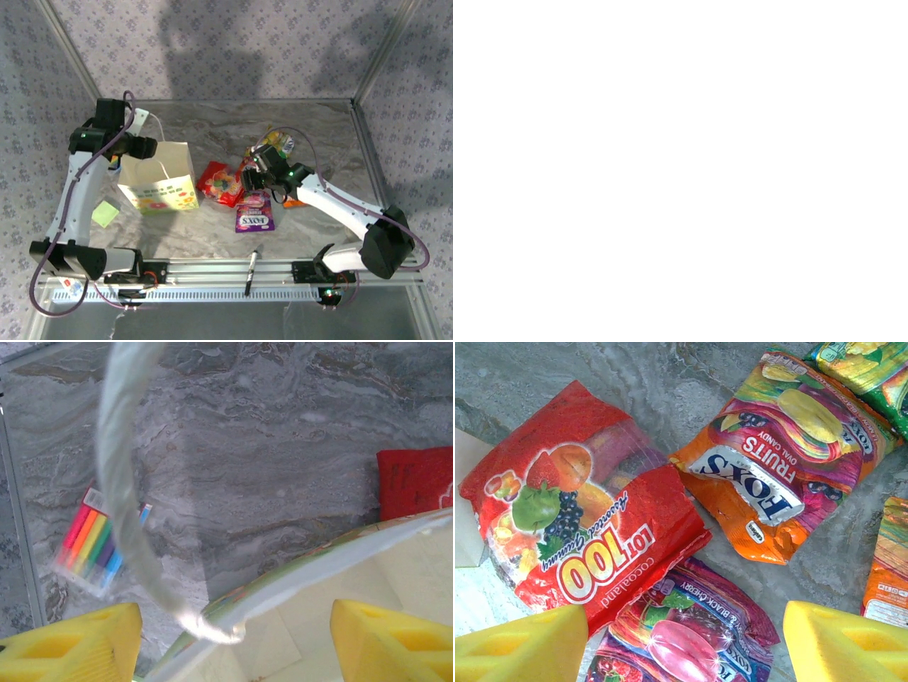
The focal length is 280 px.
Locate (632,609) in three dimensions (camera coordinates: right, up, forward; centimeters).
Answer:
(-3.7, -7.1, 20.3)

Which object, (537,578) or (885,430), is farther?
(885,430)

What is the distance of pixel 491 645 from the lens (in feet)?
0.228

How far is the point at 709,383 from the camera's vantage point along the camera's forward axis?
0.836 feet

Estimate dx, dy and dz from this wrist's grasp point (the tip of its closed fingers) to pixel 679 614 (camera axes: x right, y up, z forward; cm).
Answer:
(-0.3, -3.6, 9.9)

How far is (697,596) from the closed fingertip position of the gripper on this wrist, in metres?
0.107

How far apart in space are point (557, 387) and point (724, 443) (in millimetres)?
185

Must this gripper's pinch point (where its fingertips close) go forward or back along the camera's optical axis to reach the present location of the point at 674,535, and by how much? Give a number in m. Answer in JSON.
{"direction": "forward", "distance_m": 0.089}

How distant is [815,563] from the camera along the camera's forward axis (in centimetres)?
21.7

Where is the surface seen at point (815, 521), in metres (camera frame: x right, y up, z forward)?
(0.088, -0.006, 0.183)

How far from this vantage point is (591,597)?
17.5 cm

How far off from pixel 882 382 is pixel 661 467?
171 millimetres

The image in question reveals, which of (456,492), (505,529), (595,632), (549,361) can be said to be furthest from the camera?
(549,361)

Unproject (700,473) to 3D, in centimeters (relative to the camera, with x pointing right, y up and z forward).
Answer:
(1.3, 2.9, 20.8)

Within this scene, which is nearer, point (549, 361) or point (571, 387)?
point (571, 387)

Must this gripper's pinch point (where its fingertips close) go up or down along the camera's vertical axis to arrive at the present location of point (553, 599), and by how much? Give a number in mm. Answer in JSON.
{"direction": "down", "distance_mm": 21}

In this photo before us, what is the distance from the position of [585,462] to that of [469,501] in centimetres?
10.9

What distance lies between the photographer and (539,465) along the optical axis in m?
0.197

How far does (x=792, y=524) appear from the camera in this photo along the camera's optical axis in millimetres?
186

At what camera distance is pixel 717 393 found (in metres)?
0.252

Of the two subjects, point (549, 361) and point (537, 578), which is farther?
point (549, 361)

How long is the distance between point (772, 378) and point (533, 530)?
209mm

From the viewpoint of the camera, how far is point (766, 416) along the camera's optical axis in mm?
198

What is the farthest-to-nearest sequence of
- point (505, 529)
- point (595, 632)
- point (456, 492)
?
point (456, 492)
point (505, 529)
point (595, 632)

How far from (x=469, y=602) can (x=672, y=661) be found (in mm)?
193

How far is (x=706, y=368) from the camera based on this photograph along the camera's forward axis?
25.8 centimetres

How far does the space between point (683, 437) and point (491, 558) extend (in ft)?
0.590
